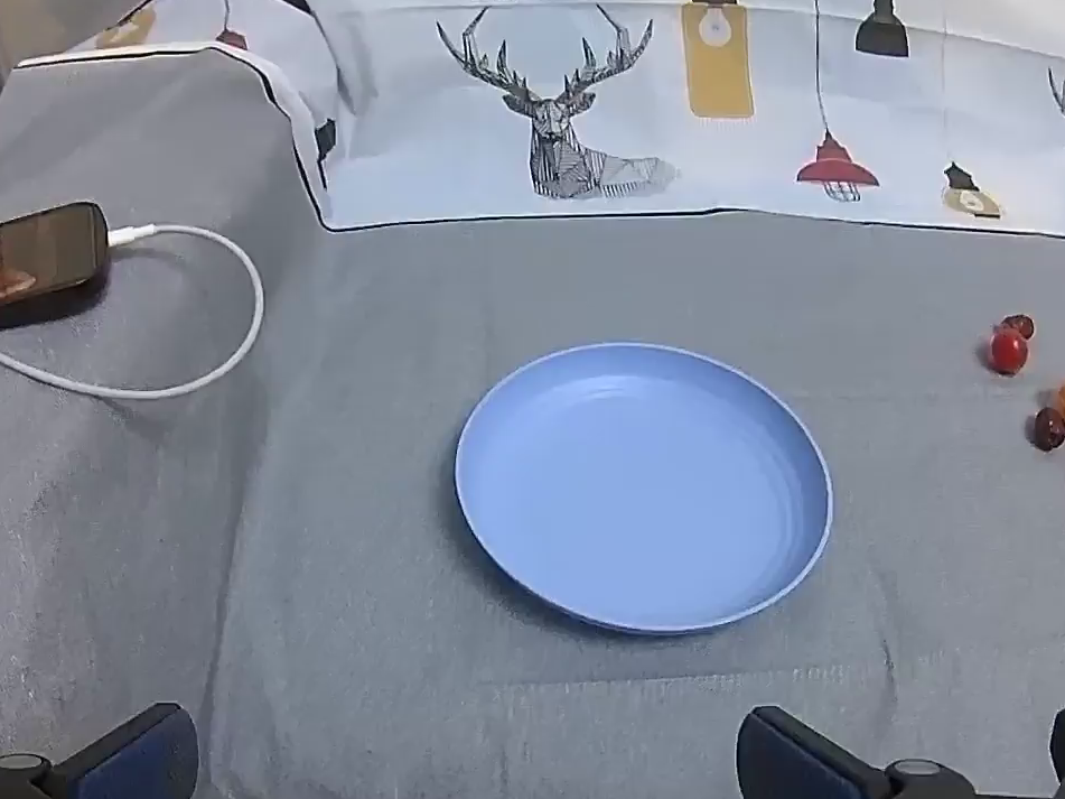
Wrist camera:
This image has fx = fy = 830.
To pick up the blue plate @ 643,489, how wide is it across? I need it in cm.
Something like 20.2 cm.
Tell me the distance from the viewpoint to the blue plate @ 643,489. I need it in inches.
I'd say 17.7 in.
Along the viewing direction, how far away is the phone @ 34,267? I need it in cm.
I'd say 32.6 cm.
